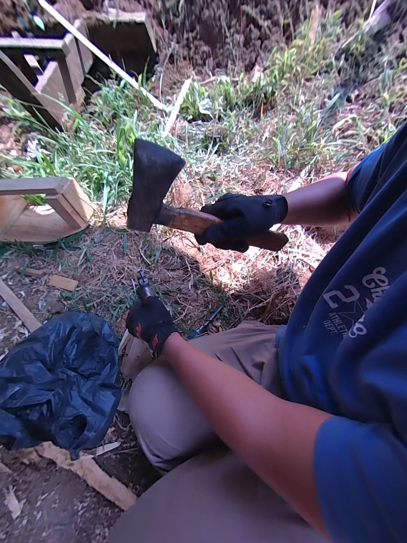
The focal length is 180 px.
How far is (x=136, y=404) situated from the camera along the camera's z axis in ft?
1.176

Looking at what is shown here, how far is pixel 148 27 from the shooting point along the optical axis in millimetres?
1057

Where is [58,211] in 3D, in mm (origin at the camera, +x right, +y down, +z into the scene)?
(-495, -205, 610)

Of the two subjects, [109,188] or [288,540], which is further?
[109,188]

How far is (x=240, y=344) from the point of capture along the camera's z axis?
1.353 feet

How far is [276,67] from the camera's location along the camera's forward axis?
0.792 meters

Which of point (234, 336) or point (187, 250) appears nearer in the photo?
point (234, 336)

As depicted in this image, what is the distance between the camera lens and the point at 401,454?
0.132 m

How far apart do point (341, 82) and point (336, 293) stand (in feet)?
3.661

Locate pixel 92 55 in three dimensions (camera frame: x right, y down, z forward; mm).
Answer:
(-640, -1248, 1032)

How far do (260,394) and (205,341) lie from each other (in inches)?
7.79

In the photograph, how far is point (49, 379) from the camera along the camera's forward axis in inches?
14.36

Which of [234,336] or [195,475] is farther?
[234,336]

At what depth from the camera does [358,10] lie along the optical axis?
2.627 feet

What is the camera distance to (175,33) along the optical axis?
1009 mm

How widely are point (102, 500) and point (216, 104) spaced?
139.7cm

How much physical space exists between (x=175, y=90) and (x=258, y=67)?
17.14 inches

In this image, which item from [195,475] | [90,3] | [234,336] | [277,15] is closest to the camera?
[195,475]

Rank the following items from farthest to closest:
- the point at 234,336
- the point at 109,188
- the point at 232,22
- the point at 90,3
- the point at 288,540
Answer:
1. the point at 90,3
2. the point at 232,22
3. the point at 109,188
4. the point at 234,336
5. the point at 288,540

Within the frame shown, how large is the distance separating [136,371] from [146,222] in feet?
1.324

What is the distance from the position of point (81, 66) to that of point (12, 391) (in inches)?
61.45

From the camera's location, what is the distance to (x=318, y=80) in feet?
2.628

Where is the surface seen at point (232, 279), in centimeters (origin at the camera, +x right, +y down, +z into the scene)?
(9.9, 2.6, 61.0)
